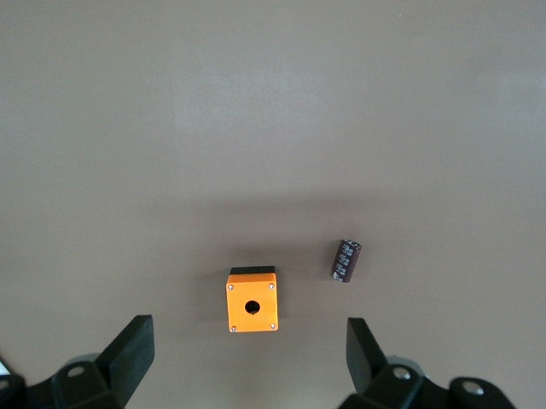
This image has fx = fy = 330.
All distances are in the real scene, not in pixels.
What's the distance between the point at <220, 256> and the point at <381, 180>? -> Around 280mm, point to point.
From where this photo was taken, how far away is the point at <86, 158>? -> Close to 493mm.
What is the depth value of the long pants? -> I can't spot any long pants.
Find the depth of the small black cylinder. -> The small black cylinder sits about 507mm away.
